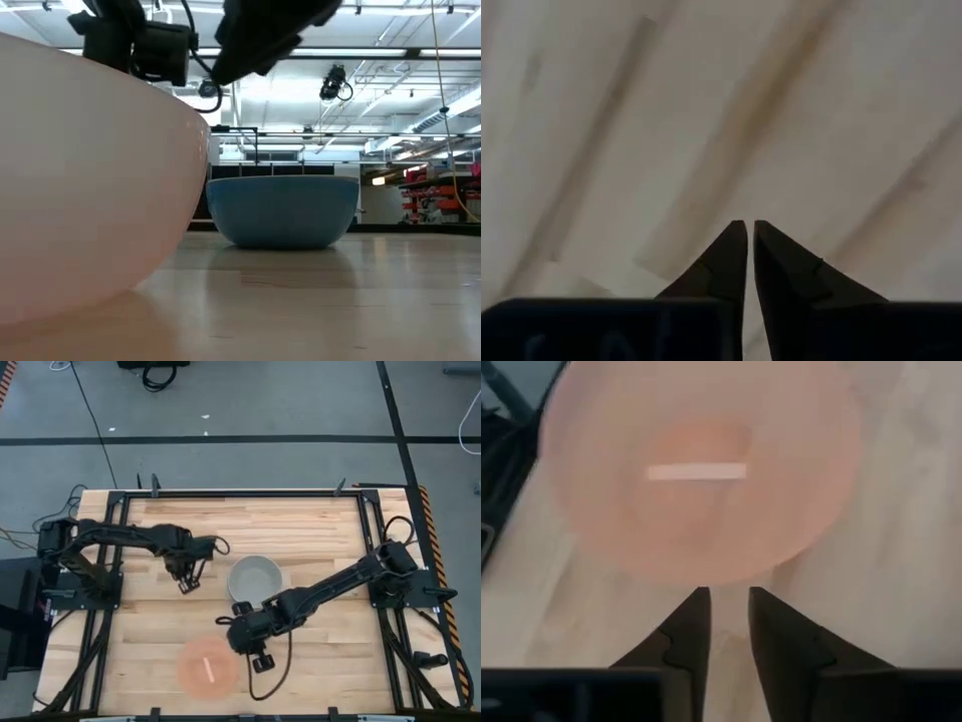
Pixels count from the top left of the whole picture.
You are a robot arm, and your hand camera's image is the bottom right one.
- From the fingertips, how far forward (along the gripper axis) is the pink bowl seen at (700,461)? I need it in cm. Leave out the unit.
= 15.1
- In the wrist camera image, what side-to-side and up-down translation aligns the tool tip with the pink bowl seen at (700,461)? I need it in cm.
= left 1.3, up 2.8
